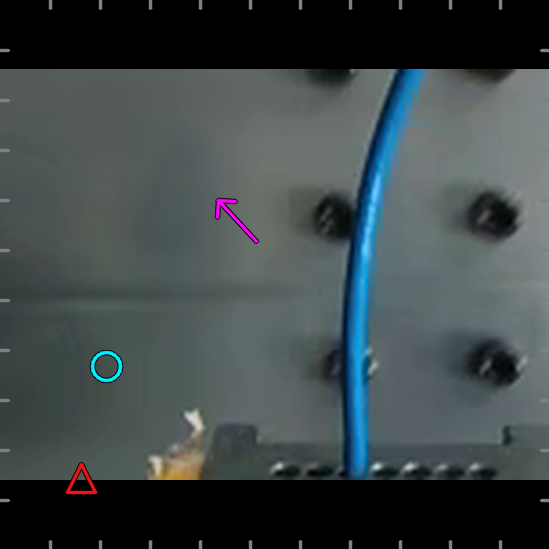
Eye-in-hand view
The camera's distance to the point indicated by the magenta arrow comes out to 22 cm.
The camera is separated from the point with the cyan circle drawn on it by 23 cm.
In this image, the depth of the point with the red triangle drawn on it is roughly 23 cm.
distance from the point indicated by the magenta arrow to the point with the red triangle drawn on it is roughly 7 cm
